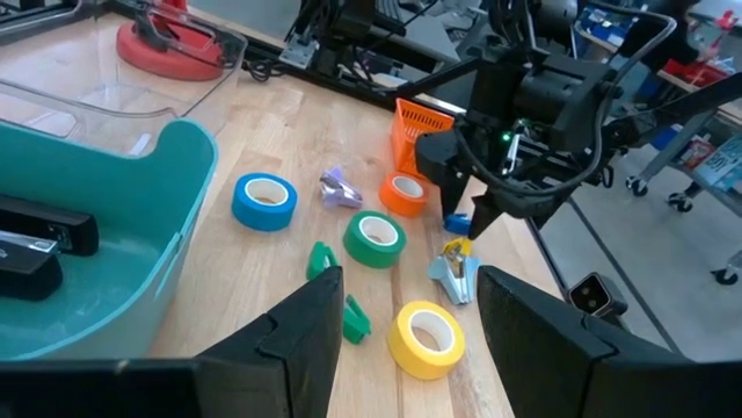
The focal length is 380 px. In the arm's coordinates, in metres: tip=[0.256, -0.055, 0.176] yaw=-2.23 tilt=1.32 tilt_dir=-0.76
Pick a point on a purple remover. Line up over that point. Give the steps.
Purple remover: pixel (340, 189)
Spot straight below the gripper: below the image
Gap right in the image ≈ 0.007 m
Gap up in the image ≈ 0.289 m
Image right, in the arm's axes = (cos(yaw), sin(yaw)) = (cos(-2.23), sin(-2.23)) = (-0.612, -0.790)
Image up, in the arm's axes = (-sin(yaw), cos(yaw)) = (0.790, -0.612)
Move = gap right * image right + gap up * image up = 0.007 * (-0.612, -0.790) + 0.289 * (0.790, -0.612) = (0.224, -0.182) m
Target = tip + move = (0.256, -0.055) + (0.224, -0.182) = (0.480, -0.237) m
Length of the move = sqrt(0.224^2 + (-0.182)^2) = 0.289 m
Already lined up (within 0.02 m)? 0.289 >= 0.02, so no
